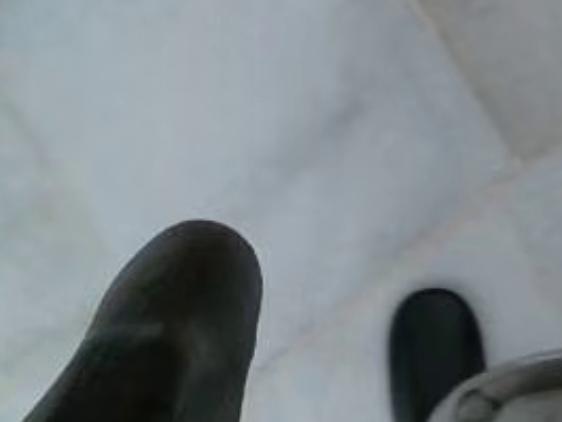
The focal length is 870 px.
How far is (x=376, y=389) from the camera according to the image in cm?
62.6

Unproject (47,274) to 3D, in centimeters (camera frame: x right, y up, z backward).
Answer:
(-16.9, -4.7, -66.2)

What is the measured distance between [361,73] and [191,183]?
14.9 cm

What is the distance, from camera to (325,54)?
0.65m

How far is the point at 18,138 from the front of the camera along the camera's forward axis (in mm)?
671

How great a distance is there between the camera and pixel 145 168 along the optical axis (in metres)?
0.66

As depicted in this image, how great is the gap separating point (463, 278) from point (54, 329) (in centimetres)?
30.3

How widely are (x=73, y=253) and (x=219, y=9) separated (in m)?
0.21

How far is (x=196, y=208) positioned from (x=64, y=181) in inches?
3.90

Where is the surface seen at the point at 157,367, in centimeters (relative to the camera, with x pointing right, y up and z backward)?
(-1.0, -1.3, -7.3)

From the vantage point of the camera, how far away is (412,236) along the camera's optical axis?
2.069ft

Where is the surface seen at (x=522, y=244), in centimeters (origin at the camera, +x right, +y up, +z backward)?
(17.8, -2.5, -62.0)

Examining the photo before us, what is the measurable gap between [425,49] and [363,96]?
5.7cm

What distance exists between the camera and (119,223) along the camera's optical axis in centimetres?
65.7

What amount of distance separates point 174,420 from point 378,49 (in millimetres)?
596

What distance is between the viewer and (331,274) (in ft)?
2.09

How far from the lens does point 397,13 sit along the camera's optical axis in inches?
25.29

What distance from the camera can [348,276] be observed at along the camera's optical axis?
635mm
